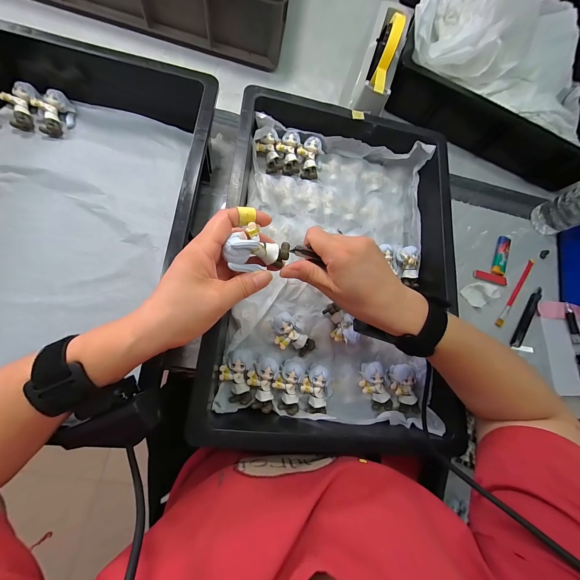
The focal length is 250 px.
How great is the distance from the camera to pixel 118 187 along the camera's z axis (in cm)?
34.9

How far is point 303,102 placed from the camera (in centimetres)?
35.1

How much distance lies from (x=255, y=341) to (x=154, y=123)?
35.6 cm

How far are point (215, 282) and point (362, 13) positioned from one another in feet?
2.421

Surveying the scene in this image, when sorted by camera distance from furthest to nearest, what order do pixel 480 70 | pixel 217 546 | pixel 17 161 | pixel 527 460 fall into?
pixel 480 70 > pixel 17 161 > pixel 527 460 > pixel 217 546

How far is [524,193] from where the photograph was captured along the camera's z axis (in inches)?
18.43

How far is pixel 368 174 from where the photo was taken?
418mm

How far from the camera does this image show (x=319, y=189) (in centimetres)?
39.4

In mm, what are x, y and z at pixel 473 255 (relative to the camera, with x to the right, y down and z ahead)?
(328, -62, 446)

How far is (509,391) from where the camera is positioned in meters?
0.241

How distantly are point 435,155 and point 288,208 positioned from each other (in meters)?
0.240

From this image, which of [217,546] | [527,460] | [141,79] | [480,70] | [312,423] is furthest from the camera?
[480,70]

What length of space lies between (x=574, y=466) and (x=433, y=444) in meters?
0.114

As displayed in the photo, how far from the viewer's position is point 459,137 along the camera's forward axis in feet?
1.606

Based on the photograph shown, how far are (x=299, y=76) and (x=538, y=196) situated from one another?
0.498 metres

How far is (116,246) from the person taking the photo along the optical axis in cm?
33.3

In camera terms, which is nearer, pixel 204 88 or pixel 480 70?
pixel 204 88

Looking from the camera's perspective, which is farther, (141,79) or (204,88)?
(141,79)

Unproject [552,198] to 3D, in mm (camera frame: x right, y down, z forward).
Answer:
(468, -164, 444)

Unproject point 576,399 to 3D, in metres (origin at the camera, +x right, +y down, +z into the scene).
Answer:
(0.451, 0.172, 0.392)

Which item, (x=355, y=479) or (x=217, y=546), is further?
(x=355, y=479)

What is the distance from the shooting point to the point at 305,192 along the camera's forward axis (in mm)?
387

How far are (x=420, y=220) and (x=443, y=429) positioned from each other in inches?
11.39
